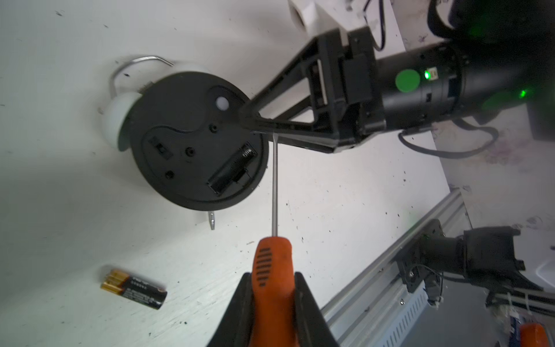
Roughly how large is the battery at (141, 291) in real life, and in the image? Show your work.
Actual size ≈ 5.0 cm
Edges: (106, 277), (163, 300)
Apparent size = √((163 − 106)² + (300 − 277)²) = 61 px
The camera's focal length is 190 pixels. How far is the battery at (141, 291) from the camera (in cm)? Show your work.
Distance from the camera = focal length × actual size ÷ apparent size = 190 × 5.0 ÷ 61 = 15.6 cm
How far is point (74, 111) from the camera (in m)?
0.17
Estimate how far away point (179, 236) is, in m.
0.19
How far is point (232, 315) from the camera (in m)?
0.07
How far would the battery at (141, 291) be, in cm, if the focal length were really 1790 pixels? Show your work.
Distance from the camera = focal length × actual size ÷ apparent size = 1790 × 5.0 ÷ 61 = 146.7 cm
